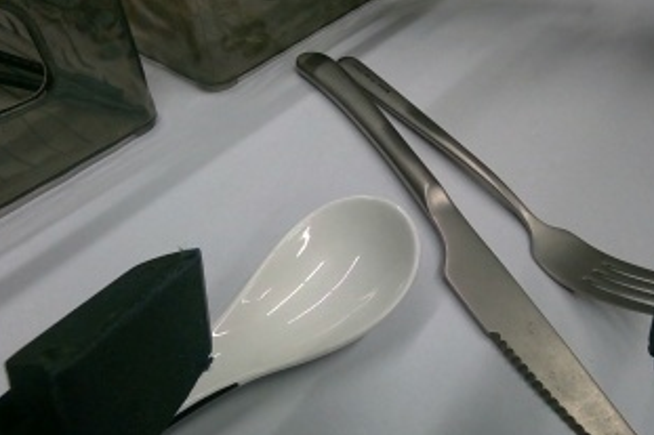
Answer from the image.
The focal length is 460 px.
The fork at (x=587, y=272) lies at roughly 16 cm from the camera.
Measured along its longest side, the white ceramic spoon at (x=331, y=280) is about 7 cm.
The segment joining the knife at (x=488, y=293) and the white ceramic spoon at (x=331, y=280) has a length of 5 cm.
